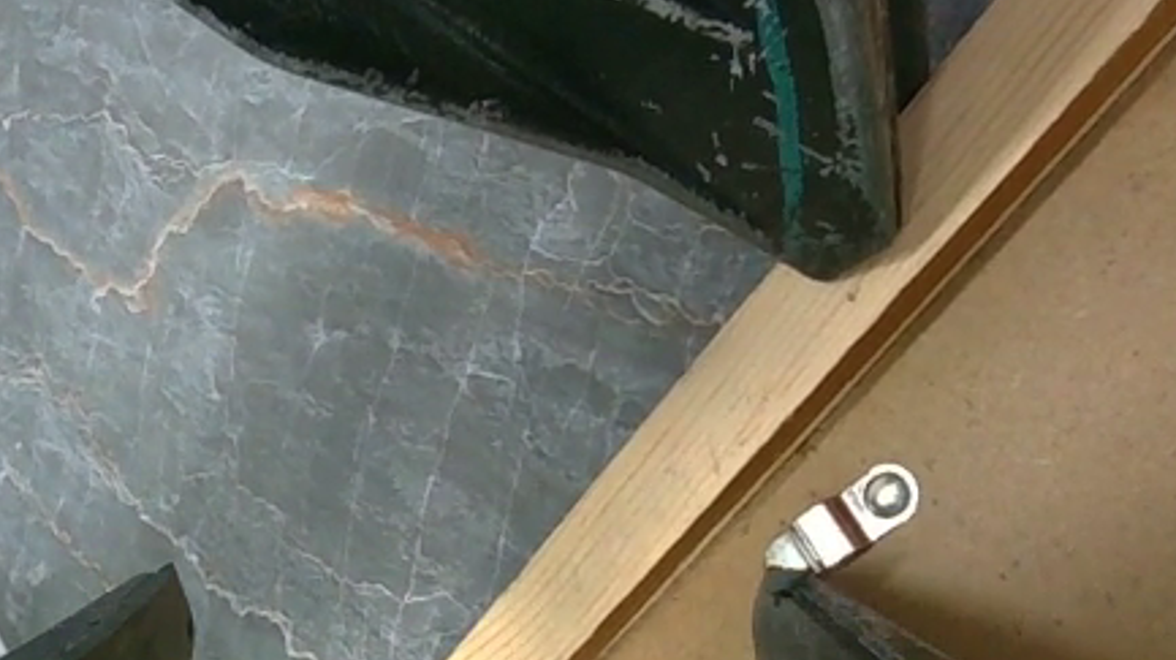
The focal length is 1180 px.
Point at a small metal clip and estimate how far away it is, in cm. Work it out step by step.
Location: (829, 536)
Edges: (779, 569), (914, 478)
Apparent span = √((914 - 779)² + (569 - 478)²) = 163 px
Actual span ≈ 2.1 cm
Distance = focal length · actual span / apparent span = 1180 · 2.1 / 163 = 15.2 cm
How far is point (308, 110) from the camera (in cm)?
23.2
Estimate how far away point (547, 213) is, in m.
0.19
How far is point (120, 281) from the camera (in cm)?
27.6
